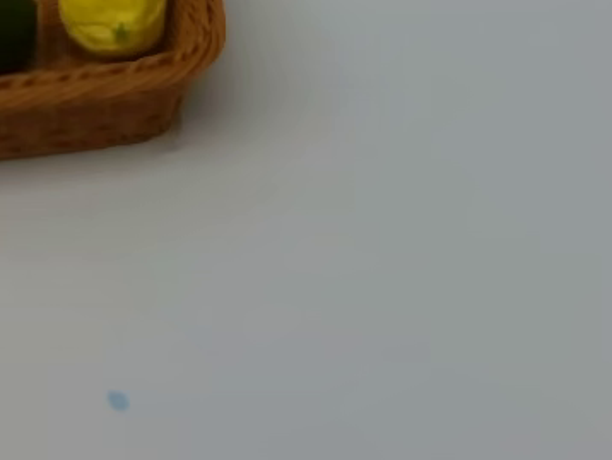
Relative to the camera, point (470, 24) sits at a depth of 62.4 centimetres.
The estimated depth of point (26, 147) from the camera is 54.3 centimetres.
Comparing point (580, 117) and point (187, 288), the smaller distance from the camera belongs to point (187, 288).
Straight-line distance, point (566, 259) to point (7, 168): 29.3 centimetres.
Relative to the camera, point (202, 306) sits at a depth of 48.3 centimetres.
The estimated distance from point (26, 147) to point (187, 288) is 12.5 centimetres.
Point (7, 168) appears at a camera distance of 55.2 centimetres.
